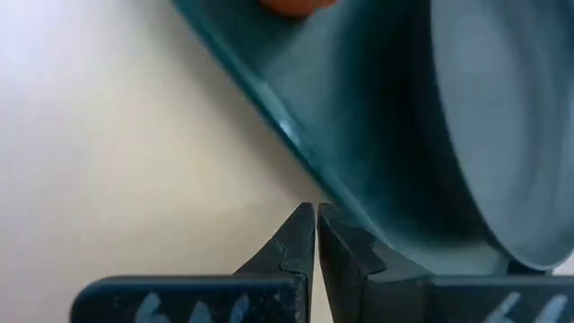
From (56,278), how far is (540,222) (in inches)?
11.36

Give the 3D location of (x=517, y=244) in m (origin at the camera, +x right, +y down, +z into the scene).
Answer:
(0.156, 0.055, 0.197)

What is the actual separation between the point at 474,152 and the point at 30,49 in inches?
9.05

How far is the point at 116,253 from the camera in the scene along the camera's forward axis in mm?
100

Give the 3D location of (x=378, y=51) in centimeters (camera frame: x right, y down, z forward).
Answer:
(4.9, -6.2, 15.9)

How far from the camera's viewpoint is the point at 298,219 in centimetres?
8.8

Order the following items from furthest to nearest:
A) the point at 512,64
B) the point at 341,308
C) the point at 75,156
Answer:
the point at 512,64, the point at 75,156, the point at 341,308

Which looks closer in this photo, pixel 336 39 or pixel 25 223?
pixel 25 223

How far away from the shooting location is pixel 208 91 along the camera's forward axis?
0.121 meters

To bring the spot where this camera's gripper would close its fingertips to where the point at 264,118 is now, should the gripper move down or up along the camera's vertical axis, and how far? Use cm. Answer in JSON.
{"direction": "up", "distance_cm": 3.9}

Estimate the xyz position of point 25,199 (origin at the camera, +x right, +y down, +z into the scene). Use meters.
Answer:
(-0.082, 0.011, 0.090)

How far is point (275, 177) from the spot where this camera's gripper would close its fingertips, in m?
0.032

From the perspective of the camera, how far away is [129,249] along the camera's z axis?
103 millimetres

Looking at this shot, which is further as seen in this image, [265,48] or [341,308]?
[265,48]

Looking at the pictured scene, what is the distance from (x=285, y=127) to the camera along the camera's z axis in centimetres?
12.7

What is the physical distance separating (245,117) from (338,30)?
0.068 meters

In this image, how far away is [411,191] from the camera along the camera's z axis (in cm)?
16.2

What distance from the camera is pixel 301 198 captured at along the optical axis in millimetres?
139

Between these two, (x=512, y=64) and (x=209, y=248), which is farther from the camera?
(x=512, y=64)

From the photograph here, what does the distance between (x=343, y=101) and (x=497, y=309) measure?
121 mm

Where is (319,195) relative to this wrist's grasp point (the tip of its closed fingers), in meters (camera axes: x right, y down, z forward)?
(0.005, -0.004, 0.035)

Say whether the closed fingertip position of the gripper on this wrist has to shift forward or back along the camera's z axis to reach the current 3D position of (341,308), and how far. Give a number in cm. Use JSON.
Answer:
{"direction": "back", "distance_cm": 3.5}

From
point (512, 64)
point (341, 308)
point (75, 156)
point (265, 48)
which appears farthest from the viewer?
point (512, 64)

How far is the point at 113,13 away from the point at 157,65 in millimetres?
23

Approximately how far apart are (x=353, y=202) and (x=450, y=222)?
0.075 metres

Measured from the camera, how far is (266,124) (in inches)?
5.21

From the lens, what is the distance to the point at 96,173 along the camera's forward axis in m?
0.100
